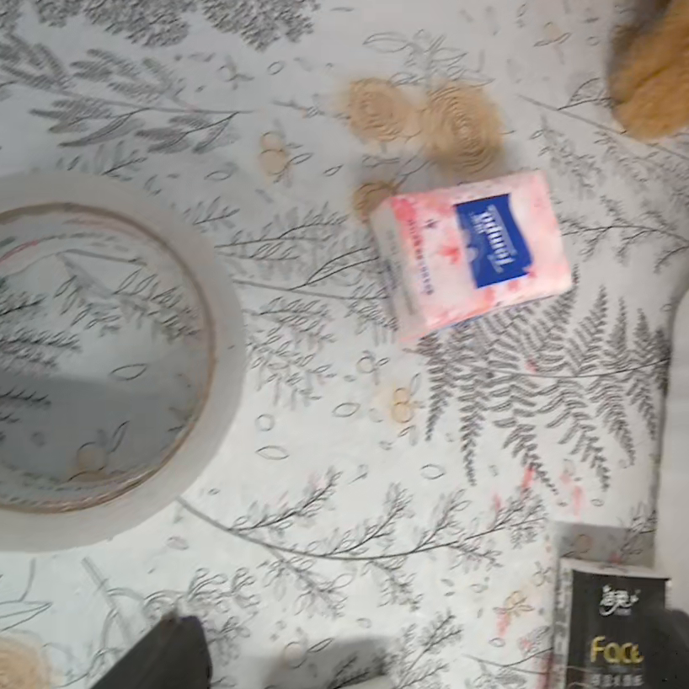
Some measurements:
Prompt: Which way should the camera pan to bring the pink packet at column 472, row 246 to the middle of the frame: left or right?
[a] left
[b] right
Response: b

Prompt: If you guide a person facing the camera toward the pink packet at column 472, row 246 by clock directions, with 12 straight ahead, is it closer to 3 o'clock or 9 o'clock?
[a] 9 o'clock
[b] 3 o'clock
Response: a

